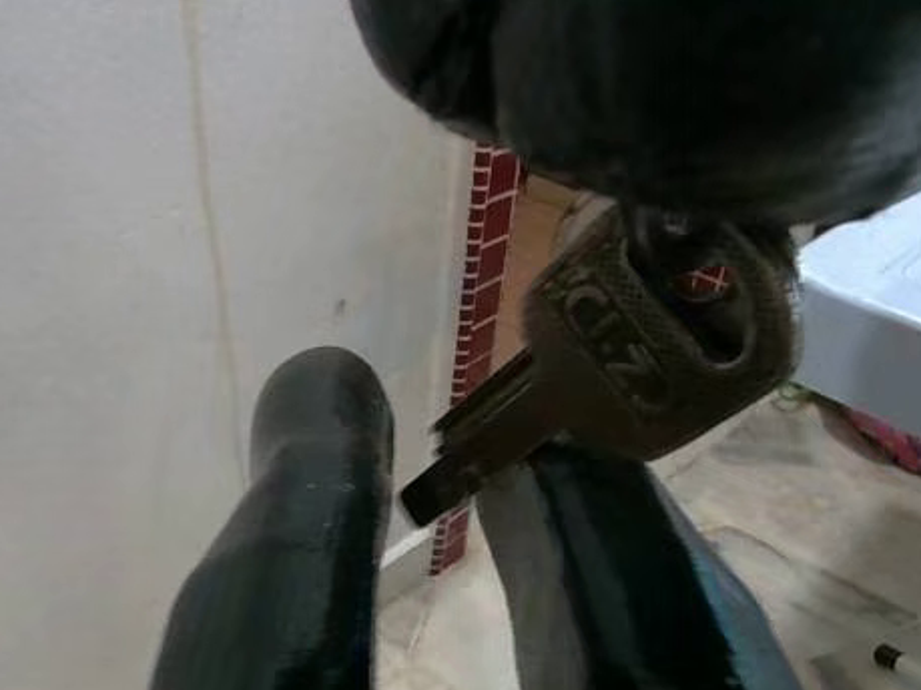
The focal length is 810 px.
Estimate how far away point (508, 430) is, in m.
0.081
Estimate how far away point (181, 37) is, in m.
0.557
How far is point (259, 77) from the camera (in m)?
0.618
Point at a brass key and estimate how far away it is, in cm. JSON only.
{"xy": [633, 368], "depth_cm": 7.2}
